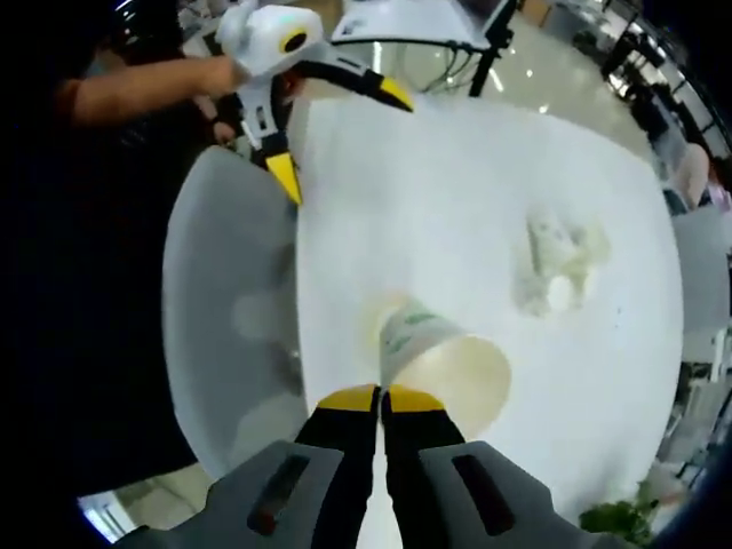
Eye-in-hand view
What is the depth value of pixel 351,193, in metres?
0.348 m.
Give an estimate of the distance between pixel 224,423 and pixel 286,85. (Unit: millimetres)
roughly 416 mm
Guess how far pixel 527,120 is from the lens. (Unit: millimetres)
Approximately 373 mm.
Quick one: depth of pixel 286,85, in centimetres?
Roughly 18.4 cm from the viewpoint.
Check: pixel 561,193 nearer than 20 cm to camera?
no
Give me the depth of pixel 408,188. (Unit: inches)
Maybe 13.7 in.
